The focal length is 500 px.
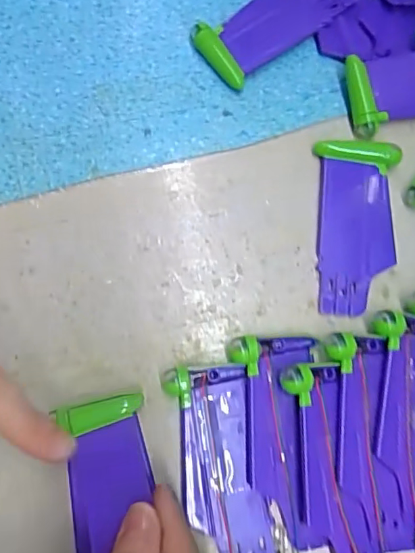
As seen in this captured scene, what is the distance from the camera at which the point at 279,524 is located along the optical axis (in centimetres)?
23.5

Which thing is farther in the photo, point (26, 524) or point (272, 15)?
point (272, 15)

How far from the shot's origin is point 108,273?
24.9cm

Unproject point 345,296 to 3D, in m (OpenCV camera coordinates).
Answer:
(0.068, 0.009, 0.254)

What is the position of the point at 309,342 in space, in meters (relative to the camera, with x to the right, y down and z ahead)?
(0.048, 0.031, 0.248)

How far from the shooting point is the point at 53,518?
0.233 metres

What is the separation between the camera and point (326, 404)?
9.42 inches

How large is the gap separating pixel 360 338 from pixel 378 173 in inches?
3.40

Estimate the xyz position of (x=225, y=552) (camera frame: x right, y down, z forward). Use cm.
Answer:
(0.7, 11.8, 23.2)

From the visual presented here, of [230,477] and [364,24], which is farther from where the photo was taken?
[364,24]

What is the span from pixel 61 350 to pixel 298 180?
5.83 inches

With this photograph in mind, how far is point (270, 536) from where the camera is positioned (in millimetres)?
235

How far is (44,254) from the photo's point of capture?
24.8cm

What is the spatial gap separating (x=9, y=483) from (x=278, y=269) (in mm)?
158

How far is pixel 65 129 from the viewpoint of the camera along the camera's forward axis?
25.8cm

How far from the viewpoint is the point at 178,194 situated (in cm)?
25.8

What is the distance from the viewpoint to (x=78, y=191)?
0.835 feet

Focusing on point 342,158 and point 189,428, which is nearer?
point 189,428

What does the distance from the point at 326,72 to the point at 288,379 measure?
17.0 centimetres

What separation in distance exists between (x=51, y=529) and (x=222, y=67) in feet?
0.791

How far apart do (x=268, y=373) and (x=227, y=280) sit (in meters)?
0.048
